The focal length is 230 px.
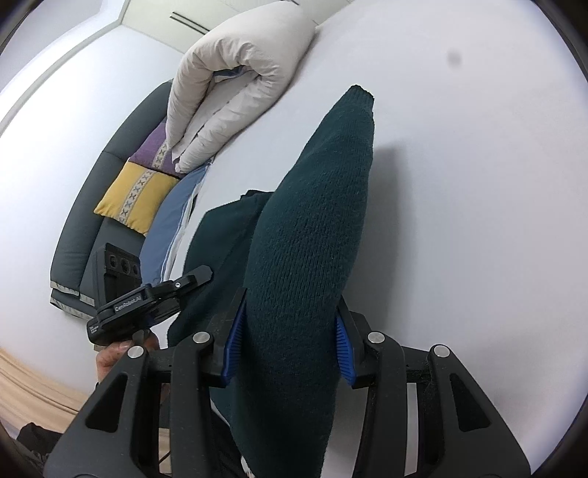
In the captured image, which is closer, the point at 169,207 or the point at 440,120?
the point at 440,120

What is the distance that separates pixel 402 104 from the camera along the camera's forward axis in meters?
0.248

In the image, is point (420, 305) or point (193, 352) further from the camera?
point (420, 305)

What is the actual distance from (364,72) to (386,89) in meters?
0.107

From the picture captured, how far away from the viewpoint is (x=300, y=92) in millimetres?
530

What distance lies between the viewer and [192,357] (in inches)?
2.65

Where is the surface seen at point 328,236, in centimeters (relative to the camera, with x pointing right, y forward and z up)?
(1.9, 11.4, 0.3)

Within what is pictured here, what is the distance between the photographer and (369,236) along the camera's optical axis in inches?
8.74

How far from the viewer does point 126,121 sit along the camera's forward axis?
126.2 cm

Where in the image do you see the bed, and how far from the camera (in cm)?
(478, 184), 14.6 cm

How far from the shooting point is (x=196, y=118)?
820 millimetres

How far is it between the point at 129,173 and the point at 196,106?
82.7cm

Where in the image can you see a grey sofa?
[74, 235]

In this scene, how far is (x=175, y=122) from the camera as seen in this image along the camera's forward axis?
0.824 m

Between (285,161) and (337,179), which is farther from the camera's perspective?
(285,161)

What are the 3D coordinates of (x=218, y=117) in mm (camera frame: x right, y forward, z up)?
(-277, 742, 478)

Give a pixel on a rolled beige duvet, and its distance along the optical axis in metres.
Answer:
(235,85), 0.644 metres

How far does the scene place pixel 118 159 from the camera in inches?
49.82

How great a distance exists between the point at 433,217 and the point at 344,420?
202 millimetres

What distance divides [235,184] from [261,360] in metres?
0.537

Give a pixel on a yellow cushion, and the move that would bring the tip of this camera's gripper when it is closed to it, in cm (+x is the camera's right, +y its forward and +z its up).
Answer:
(135, 198), offset (-99.0, 104.5, 31.4)

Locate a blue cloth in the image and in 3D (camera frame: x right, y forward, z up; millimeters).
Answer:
(166, 227), at (-637, 1032, 74)
